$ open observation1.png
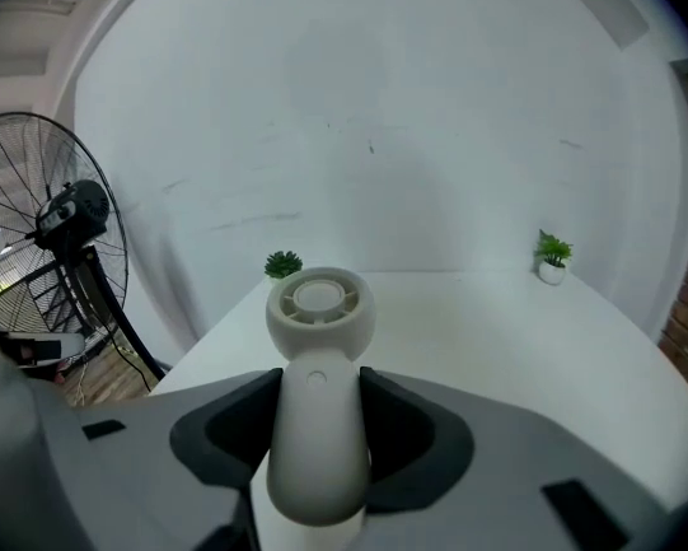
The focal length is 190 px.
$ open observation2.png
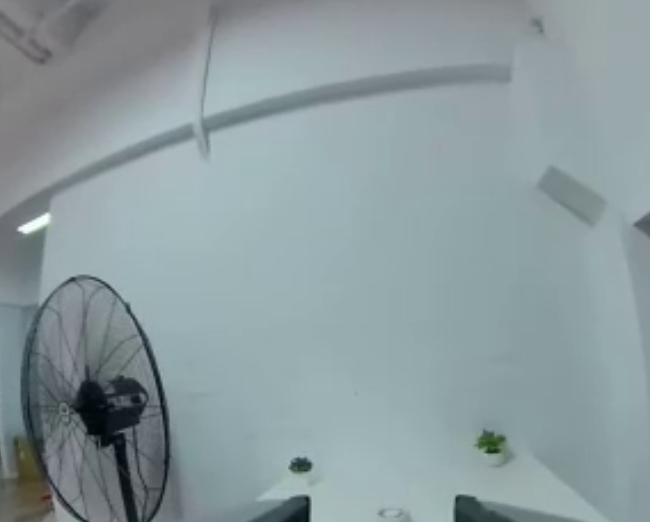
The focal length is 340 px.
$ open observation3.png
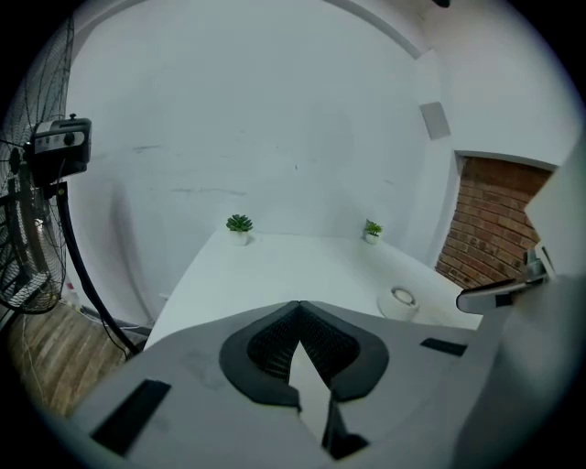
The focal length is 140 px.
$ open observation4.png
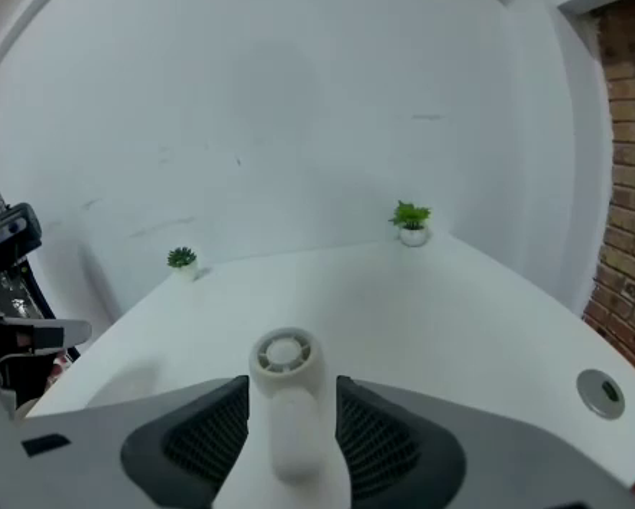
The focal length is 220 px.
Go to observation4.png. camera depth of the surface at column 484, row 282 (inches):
13
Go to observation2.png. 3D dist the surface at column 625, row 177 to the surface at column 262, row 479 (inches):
57
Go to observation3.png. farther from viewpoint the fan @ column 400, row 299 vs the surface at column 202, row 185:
surface at column 202, row 185
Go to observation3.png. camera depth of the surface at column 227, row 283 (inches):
9
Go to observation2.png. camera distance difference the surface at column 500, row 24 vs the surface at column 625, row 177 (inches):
16
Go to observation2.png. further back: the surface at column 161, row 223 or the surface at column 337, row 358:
surface at column 161, row 223
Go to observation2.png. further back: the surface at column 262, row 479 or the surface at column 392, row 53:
surface at column 392, row 53
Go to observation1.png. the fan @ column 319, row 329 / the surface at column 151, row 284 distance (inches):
35
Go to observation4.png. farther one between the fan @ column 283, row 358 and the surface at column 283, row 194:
surface at column 283, row 194
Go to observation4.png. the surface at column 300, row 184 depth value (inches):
20
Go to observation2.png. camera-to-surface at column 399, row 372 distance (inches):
38
